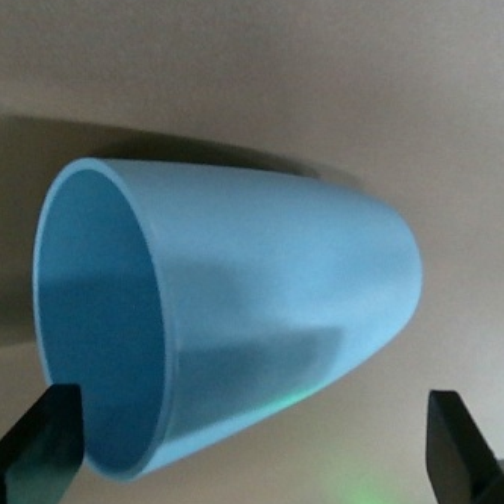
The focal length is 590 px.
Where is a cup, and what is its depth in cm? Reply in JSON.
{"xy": [258, 301], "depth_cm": 13.5}
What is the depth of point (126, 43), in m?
0.153
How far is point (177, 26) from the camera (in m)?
0.158
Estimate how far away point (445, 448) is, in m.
0.131
